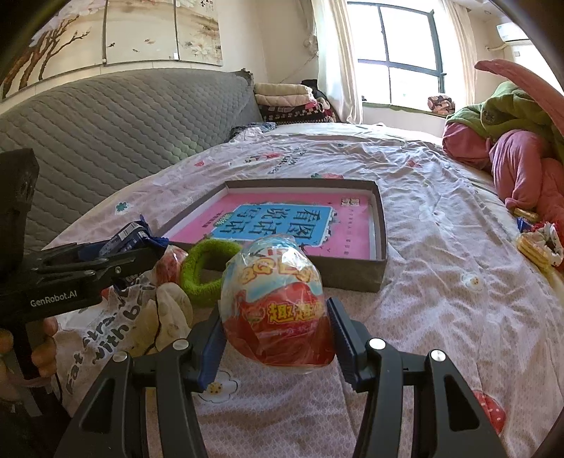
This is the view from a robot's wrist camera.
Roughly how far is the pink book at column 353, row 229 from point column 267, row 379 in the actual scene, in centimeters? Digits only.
21.0

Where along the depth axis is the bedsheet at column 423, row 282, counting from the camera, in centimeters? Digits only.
18.6

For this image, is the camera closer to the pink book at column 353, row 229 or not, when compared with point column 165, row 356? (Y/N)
N

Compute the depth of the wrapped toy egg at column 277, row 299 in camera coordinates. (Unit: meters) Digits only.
0.084

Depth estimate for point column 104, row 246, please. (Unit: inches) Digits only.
6.0

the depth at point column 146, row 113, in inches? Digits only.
27.6

